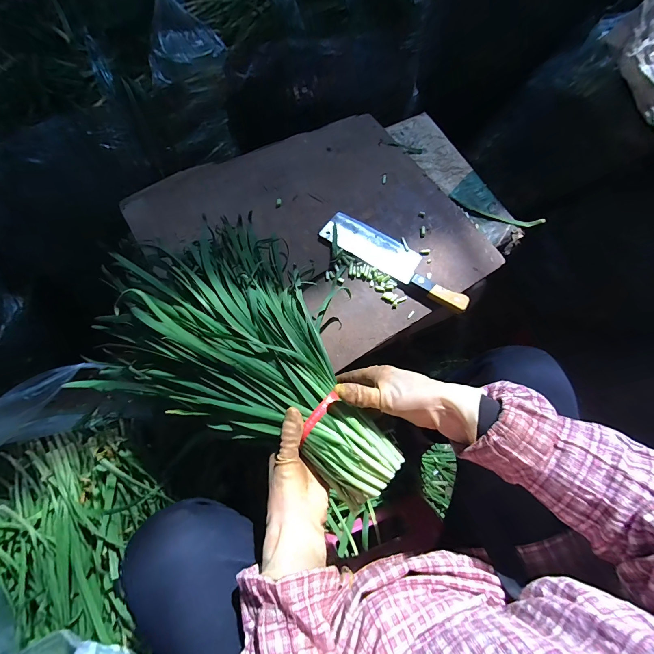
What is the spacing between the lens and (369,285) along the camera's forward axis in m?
0.52

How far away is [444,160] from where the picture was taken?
2.043 feet

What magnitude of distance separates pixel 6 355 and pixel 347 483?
0.74 m

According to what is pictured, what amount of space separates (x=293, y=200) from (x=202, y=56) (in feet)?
1.00

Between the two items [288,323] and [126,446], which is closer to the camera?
[288,323]

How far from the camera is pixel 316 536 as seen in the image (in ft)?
1.07

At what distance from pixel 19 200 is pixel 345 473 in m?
0.72

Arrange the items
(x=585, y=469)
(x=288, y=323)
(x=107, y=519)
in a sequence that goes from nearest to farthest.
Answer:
(x=585, y=469) → (x=288, y=323) → (x=107, y=519)

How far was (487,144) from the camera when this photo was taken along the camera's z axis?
2.748ft

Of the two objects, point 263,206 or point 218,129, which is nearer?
point 263,206

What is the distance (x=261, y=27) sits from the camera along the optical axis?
61.1 centimetres

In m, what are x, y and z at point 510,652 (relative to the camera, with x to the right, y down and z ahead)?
(0.126, 0.224, 0.215)

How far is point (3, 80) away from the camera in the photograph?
1.659 feet

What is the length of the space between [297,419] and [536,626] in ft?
0.84

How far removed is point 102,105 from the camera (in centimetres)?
53.0

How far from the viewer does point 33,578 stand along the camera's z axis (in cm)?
47.4

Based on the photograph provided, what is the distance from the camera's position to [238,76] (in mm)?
655

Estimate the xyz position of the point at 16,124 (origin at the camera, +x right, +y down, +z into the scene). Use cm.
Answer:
(-50.7, -33.1, 51.1)

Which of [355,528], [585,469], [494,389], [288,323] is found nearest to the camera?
[585,469]

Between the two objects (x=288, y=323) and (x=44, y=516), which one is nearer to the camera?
(x=288, y=323)

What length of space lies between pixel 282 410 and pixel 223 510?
16.8 cm

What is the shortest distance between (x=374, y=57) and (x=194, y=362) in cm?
79.5

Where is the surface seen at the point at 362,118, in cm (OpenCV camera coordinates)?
(7.3, -43.1, 64.7)
